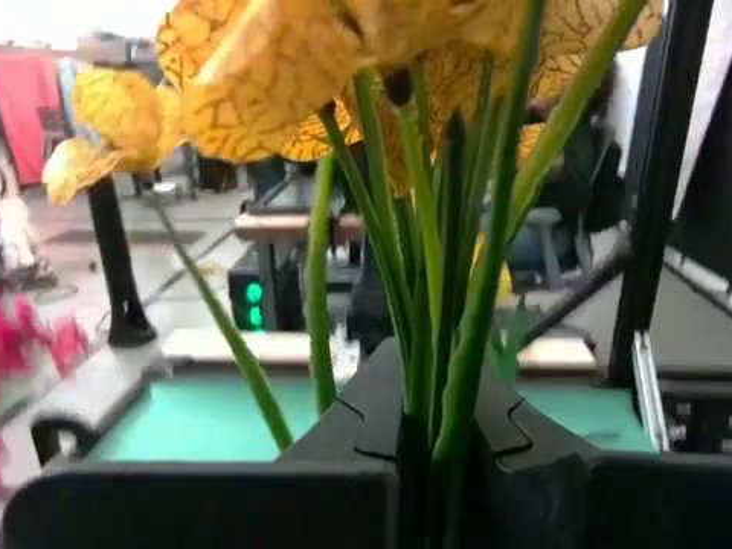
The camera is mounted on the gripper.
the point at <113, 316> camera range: 2.79 meters
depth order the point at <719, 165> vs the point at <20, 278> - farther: The point at <20, 278>
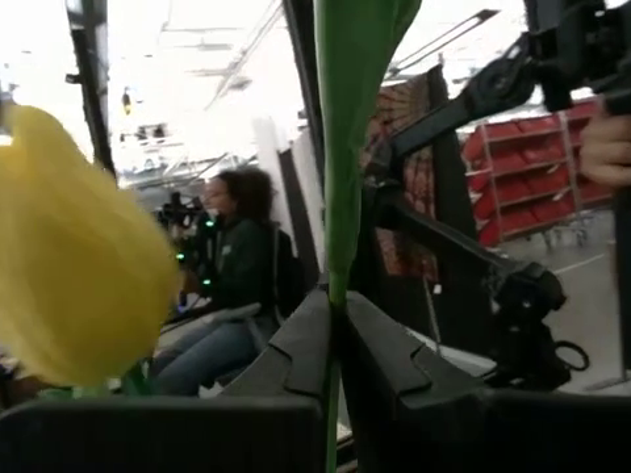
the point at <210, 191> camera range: 2.08 meters
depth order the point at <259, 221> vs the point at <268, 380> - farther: The point at <259, 221>
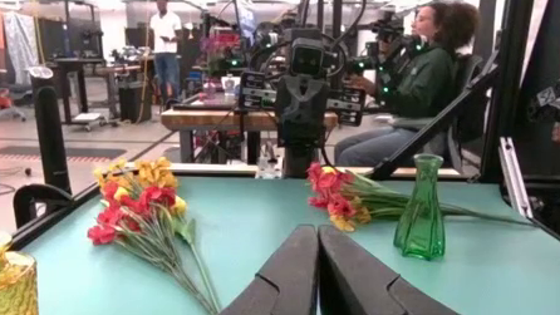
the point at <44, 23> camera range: 4.90 meters
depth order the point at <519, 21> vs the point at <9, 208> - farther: The point at <9, 208>
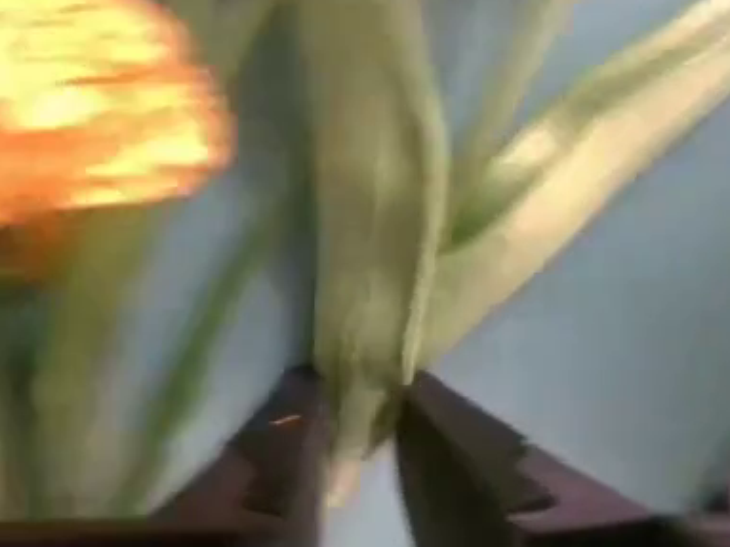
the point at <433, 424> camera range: 0.08 meters
